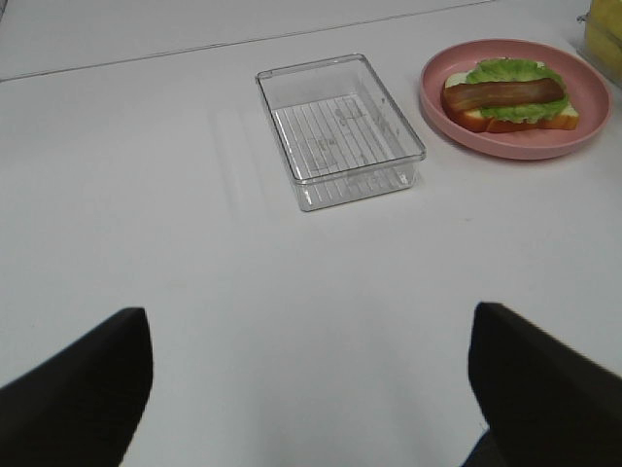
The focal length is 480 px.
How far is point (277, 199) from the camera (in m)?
0.489
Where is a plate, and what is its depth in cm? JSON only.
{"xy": [590, 94], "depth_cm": 56.0}
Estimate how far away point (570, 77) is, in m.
0.582
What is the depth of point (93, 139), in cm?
56.0
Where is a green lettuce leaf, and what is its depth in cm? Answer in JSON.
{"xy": [496, 68], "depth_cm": 57.6}
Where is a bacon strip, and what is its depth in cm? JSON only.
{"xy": [465, 96], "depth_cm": 54.5}
